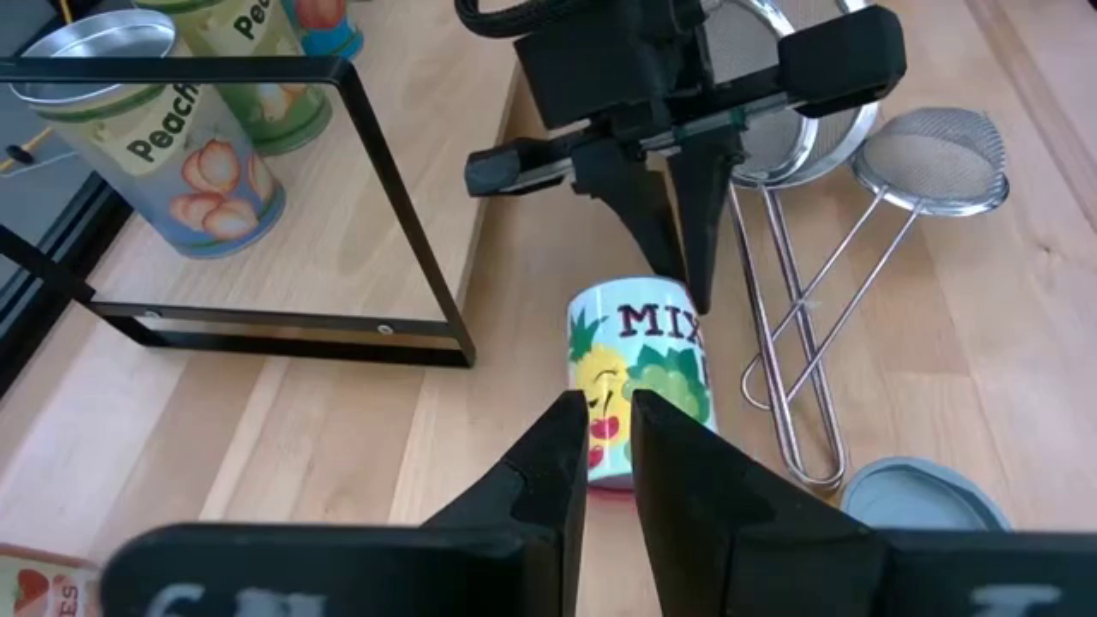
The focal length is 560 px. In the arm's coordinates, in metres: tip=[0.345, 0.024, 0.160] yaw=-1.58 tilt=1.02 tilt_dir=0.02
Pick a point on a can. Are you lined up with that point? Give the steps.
Can: pixel (158, 136)
Spot straight below the gripper: (598, 593)
Offset right in the picture ≈ -0.187 m
Offset up in the picture ≈ 0.159 m
Picture right, in the arm's axes = (cos(yaw), sin(yaw)) = (cos(-1.58), sin(-1.58)) = (-0.009, -1.000)
Picture up, in the arm's axes = (-sin(yaw), cos(yaw)) = (1.000, -0.009)
Move = offset right × picture right + offset up × picture up = -0.187 × (-0.009, -1.000) + 0.159 × (1.000, -0.009) = (0.161, 0.186) m
Goal = tip + move = (0.345, 0.024) + (0.161, 0.186) = (0.506, 0.210) m
Length of the move = √(0.161² + 0.186²) = 0.246 m
Lined up (within 0.02 m)? 0.246 ≥ 0.02, so no
